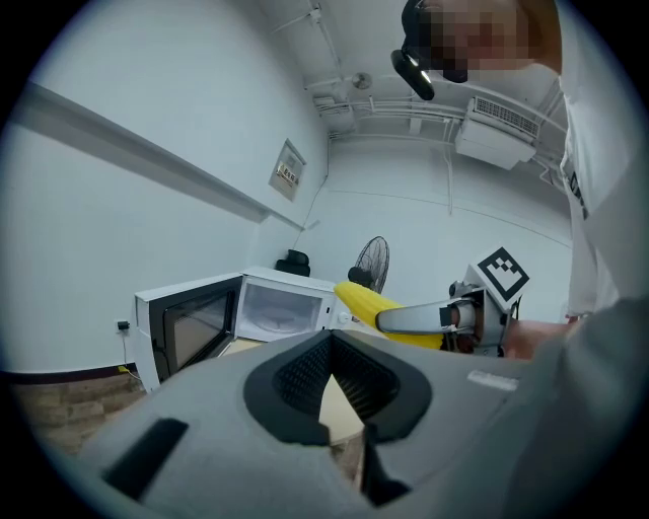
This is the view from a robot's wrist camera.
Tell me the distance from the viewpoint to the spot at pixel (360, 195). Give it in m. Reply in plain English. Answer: I'd say 1.95 m.
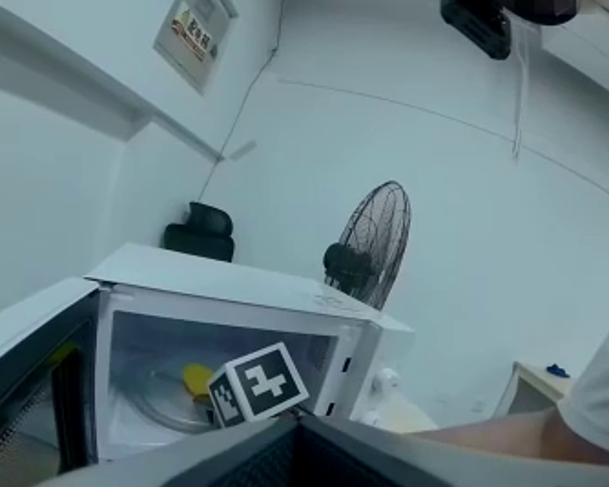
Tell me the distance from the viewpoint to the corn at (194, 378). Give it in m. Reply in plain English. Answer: I'd say 0.39 m.
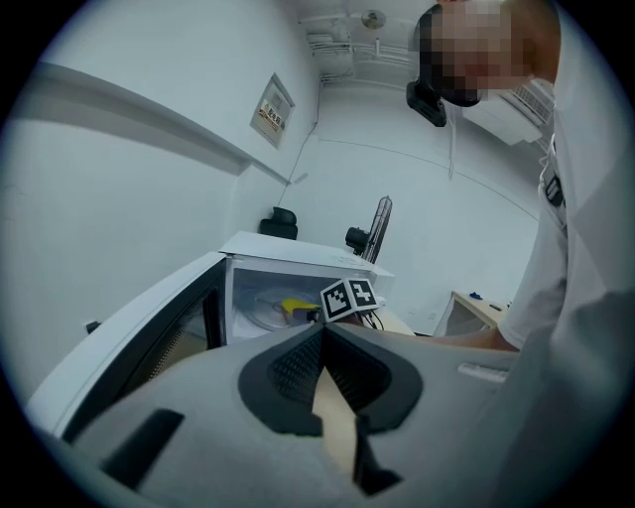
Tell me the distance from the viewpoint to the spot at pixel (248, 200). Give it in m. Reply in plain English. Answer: I'd say 1.21 m.
